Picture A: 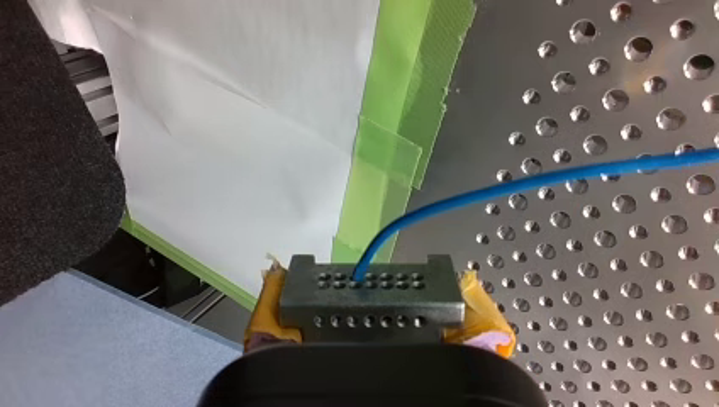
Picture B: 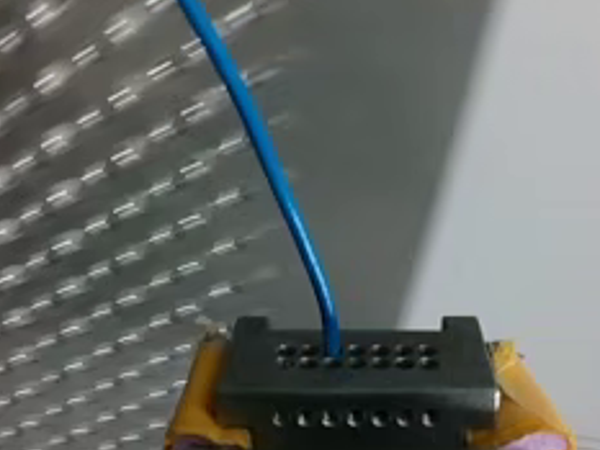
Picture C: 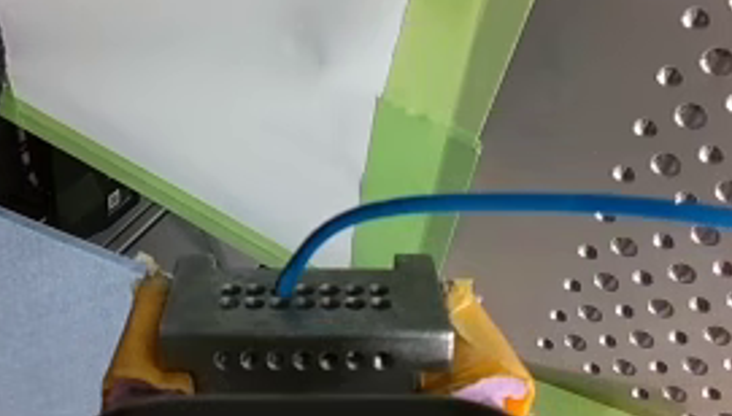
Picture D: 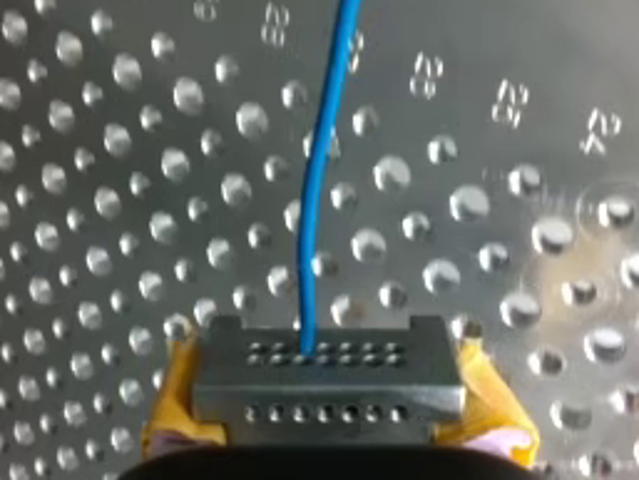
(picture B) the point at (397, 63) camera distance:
20.8 cm
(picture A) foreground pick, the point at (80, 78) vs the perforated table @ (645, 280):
the perforated table @ (645, 280)
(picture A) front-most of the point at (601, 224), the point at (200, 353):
the point at (601, 224)
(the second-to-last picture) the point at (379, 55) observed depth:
29.8 cm
